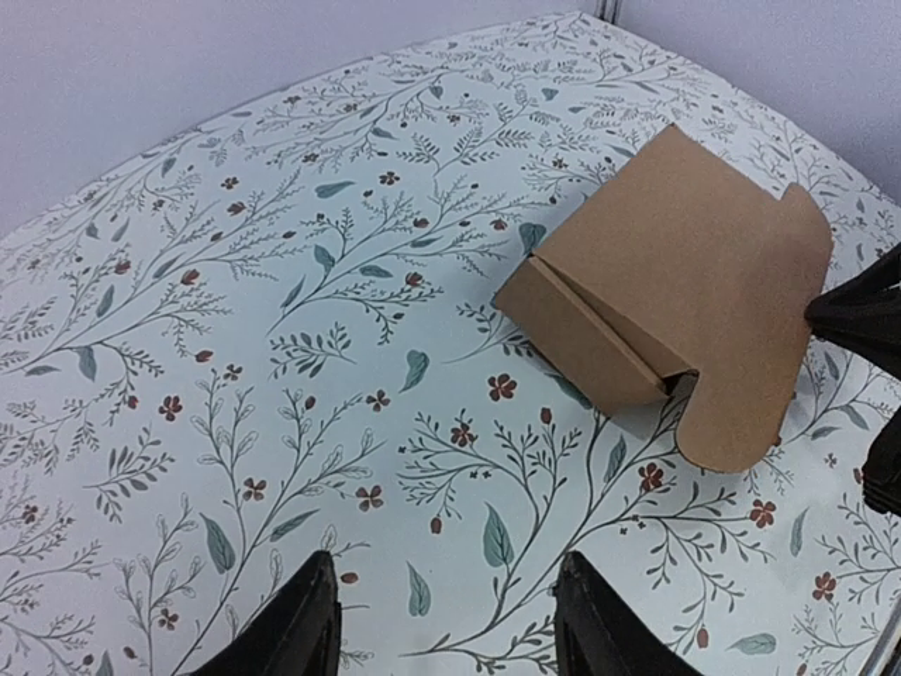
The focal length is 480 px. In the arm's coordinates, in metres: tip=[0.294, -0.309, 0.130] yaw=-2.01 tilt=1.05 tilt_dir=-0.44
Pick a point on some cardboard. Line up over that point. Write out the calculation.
Cardboard: at (683, 271)
Where the gripper would land: (445, 605)
Error right in the picture ≈ 0.128 m
Error up in the picture ≈ 0.154 m
Picture right, in the arm's axes = (cos(yaw), sin(yaw)) = (cos(-2.01), sin(-2.01)) = (-0.425, -0.905)
Picture up, in the arm's axes = (-sin(yaw), cos(yaw)) = (0.905, -0.425)
Move = error right × picture right + error up × picture up = 0.128 × (-0.425, -0.905) + 0.154 × (0.905, -0.425) = (0.085, -0.181) m
Goal = tip + move = (0.294, -0.309) + (0.085, -0.181) = (0.379, -0.490) m
Length of the move = √(0.085² + (-0.181)²) = 0.200 m
Lined up already (within 0.02 m)? 0.200 ≥ 0.02, so no
